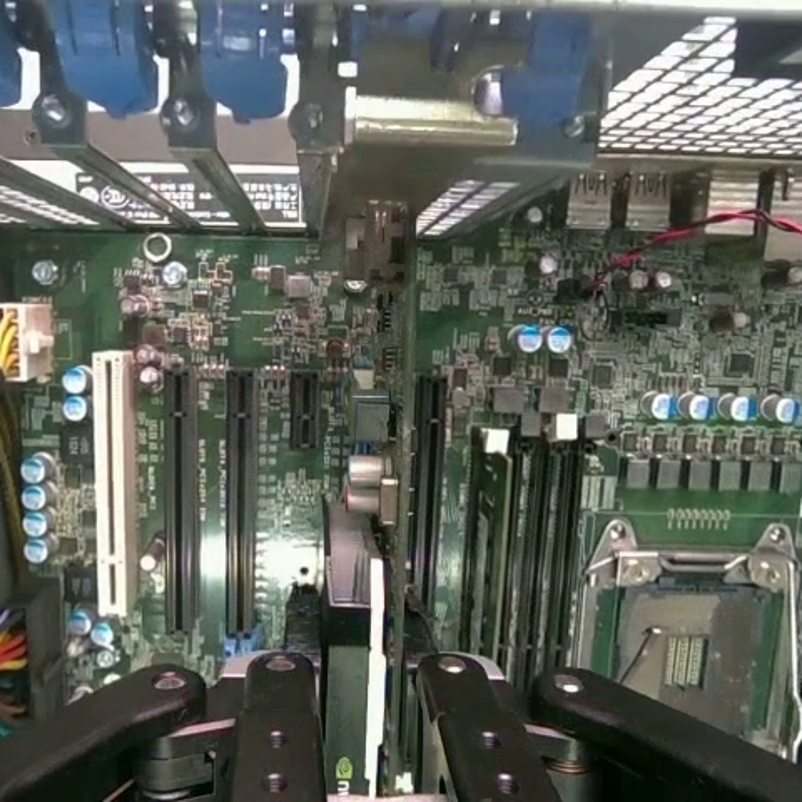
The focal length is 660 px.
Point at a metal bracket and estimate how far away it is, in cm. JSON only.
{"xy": [433, 131], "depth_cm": 9.8}
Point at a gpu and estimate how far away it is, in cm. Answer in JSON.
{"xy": [355, 587], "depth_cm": 12.9}
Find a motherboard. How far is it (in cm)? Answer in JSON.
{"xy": [274, 335], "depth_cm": 21.5}
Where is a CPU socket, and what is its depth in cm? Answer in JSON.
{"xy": [692, 629], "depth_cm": 22.7}
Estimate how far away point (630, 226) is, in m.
0.20
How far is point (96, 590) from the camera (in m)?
0.22
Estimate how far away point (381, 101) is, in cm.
9.7
